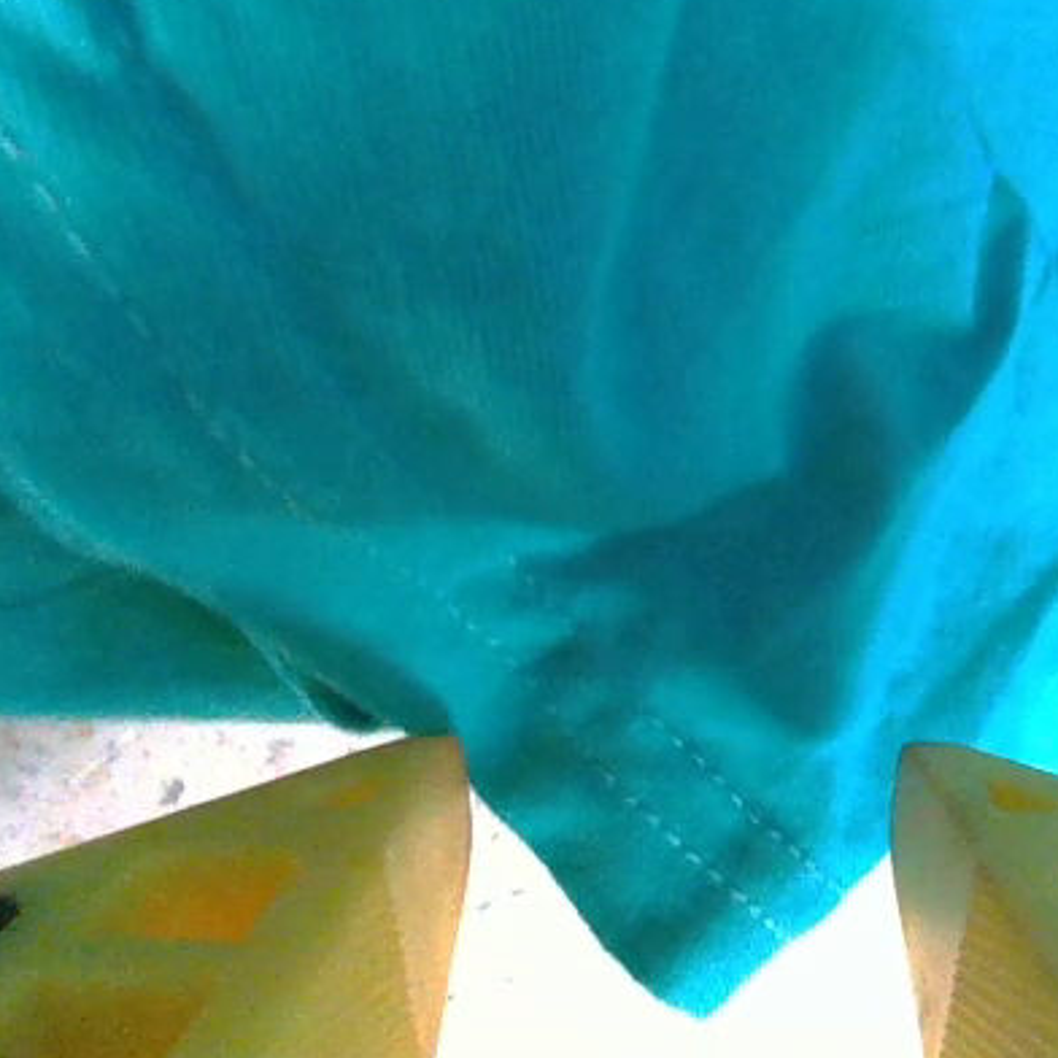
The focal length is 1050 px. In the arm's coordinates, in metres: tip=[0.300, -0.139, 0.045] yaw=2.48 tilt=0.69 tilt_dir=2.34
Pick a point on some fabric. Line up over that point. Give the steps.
Fabric: at (511, 257)
Where the gripper would land: (514, 628)
Error right in the picture ≈ 0.007 m
Error up in the picture ≈ 0.040 m
Picture right, in the arm's axes = (cos(yaw), sin(yaw)) = (cos(2.48), sin(2.48)) = (-0.789, 0.614)
Picture up, in the arm's axes = (-sin(yaw), cos(yaw)) = (-0.614, -0.789)
Move = error right × picture right + error up × picture up = 0.007 × (-0.789, 0.614) + 0.040 × (-0.614, -0.789) = (-0.030, -0.027) m
Target = tip + move = (0.300, -0.139) + (-0.030, -0.027) = (0.270, -0.166) m
Distance to move = √((-0.030)² + (-0.027)²) = 0.040 m
Lined up before moving (within 0.02 m)? 0.040 ≥ 0.02, so no
